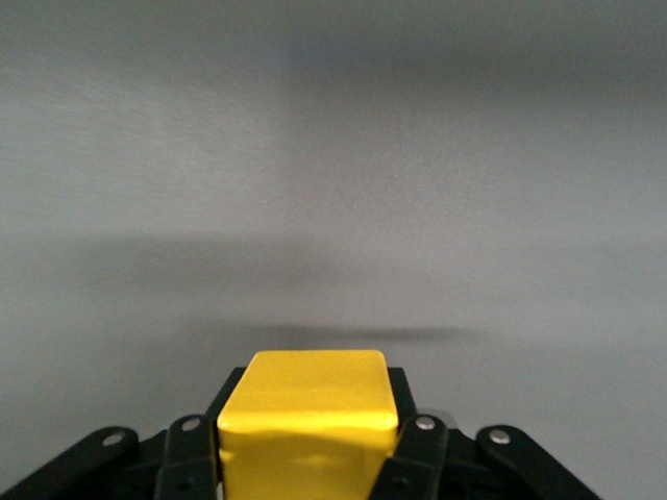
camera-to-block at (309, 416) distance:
4.3 in
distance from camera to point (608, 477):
10.0 in
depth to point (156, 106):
8.4 in
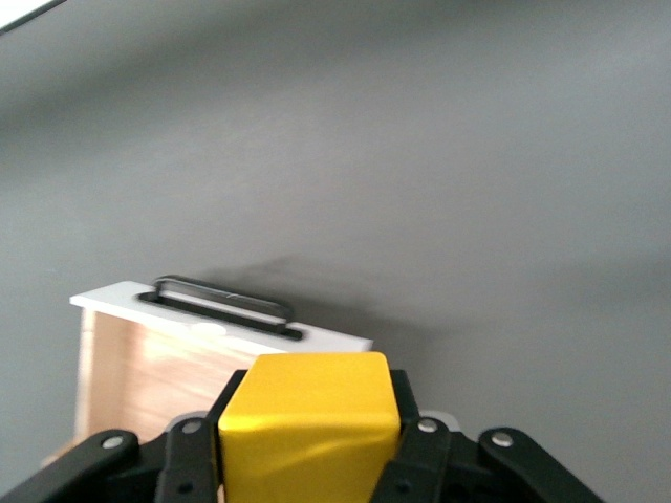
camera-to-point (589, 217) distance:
17.9 in
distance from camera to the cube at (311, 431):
4.2 in
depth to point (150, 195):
22.5 in
